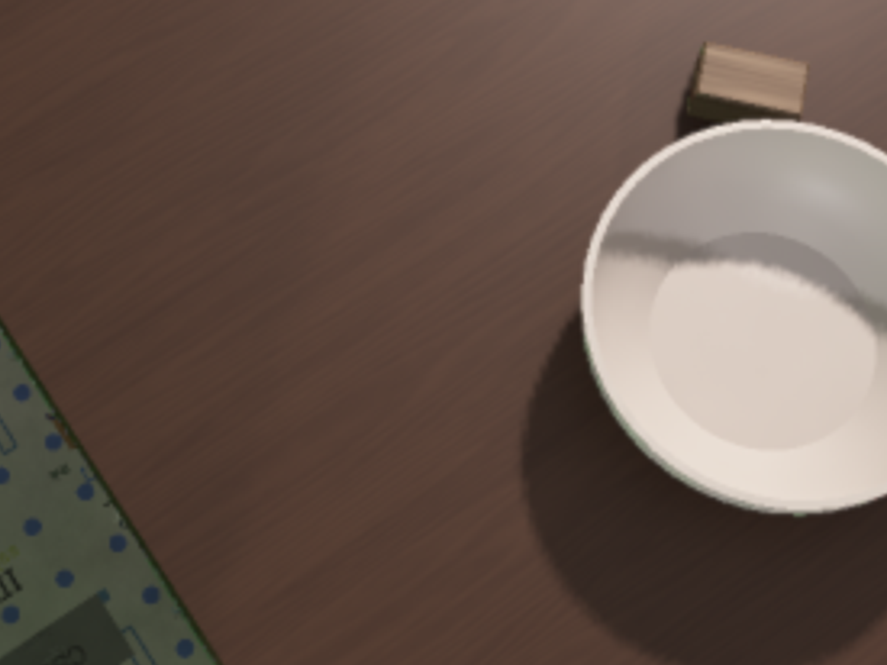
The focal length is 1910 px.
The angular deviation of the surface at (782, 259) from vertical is 90 degrees.
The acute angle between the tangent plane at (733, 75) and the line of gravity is 90 degrees.
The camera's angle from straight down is 17 degrees.
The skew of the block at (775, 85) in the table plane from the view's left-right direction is 12 degrees.
